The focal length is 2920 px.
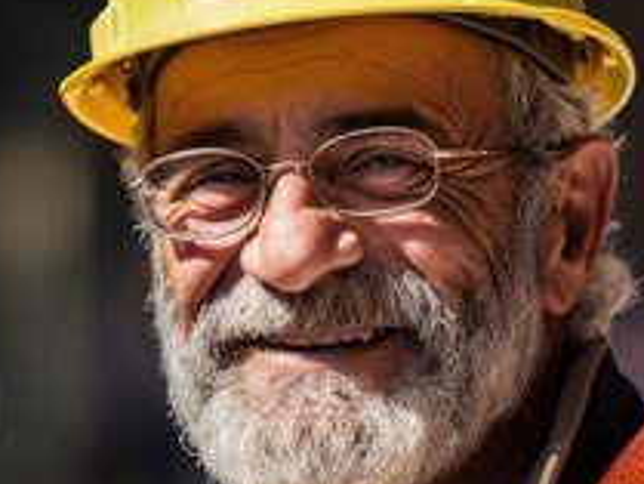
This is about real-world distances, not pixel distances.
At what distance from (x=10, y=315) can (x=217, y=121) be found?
110 ft

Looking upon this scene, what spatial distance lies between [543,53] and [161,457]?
12.6 meters

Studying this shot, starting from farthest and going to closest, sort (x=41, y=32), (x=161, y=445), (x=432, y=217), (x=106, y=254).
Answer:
(x=41, y=32), (x=106, y=254), (x=161, y=445), (x=432, y=217)

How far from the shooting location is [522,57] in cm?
259

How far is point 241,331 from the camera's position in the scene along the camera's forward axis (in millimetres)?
2539

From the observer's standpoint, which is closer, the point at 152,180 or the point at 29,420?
the point at 152,180

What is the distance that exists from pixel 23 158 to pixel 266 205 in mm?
33496

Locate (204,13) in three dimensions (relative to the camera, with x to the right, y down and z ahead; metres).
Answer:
(-0.10, -0.20, 2.51)

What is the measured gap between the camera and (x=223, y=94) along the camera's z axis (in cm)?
256

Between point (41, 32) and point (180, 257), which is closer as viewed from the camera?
point (180, 257)

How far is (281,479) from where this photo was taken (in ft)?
8.31

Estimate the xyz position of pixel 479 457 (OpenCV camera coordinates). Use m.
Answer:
(0.14, 0.19, 2.62)

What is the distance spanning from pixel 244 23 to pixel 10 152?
34096 mm

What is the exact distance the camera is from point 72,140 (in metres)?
31.4

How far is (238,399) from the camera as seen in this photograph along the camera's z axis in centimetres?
257

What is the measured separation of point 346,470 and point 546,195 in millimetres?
325

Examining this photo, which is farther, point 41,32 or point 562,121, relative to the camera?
point 41,32

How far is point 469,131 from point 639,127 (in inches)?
747

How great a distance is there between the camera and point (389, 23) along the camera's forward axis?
2530 mm

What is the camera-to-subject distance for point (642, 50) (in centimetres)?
2087

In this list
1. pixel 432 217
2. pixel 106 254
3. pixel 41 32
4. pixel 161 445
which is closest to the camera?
pixel 432 217

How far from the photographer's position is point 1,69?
114ft

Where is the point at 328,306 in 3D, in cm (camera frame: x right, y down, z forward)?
(1, 6, 251)
